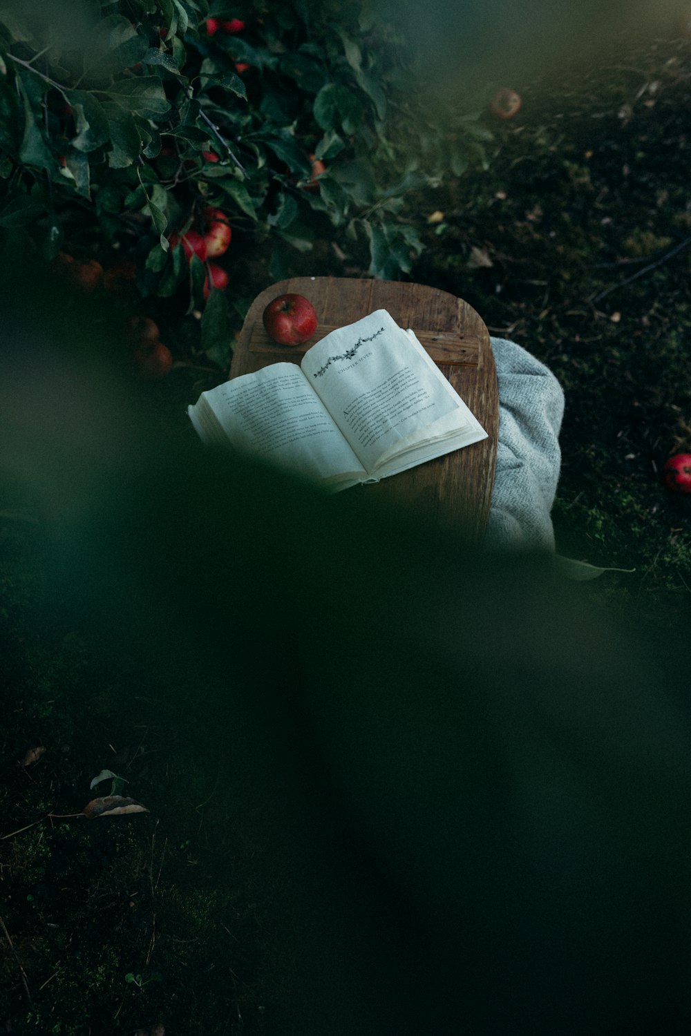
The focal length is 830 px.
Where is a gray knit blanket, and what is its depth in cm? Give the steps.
Location: (524, 452)
Edge pixels: (524, 350), (524, 549)
Size in the image = 549 - 350 = 199 px
Actual size: about 20.7 cm
Distance from the camera = focal length * actual size / size in the image = 830 * 20.7 / 199 = 86.3 cm
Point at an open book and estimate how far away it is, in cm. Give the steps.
Location: (343, 407)
Edge pixels: (192, 418), (461, 399)
Size in the image = sqrt((461 - 192)^2 + (418 - 399)^2) = 270 px
Actual size: about 24.7 cm
Distance from the camera = focal length * actual size / size in the image = 830 * 24.7 / 270 = 75.9 cm
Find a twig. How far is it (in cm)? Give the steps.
Location: (220, 138)
Edge pixels: (186, 88), (247, 178)
Size in the image = sqrt((247 - 186)^2 + (178 - 88)^2) = 109 px
Actual size: about 10.8 cm
Distance from the camera = focal length * actual size / size in the image = 830 * 10.8 / 109 = 82.2 cm
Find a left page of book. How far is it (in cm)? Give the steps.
Location: (278, 424)
Edge pixels: (203, 393), (363, 467)
Size in the image = sqrt((363 - 203)^2 + (467 - 393)^2) = 176 px
Actual size: about 16.0 cm
Distance from the camera = focal length * actual size / size in the image = 830 * 16.0 / 176 = 75.5 cm
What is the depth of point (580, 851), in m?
0.43
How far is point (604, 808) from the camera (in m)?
0.44
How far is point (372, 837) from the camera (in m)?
0.44
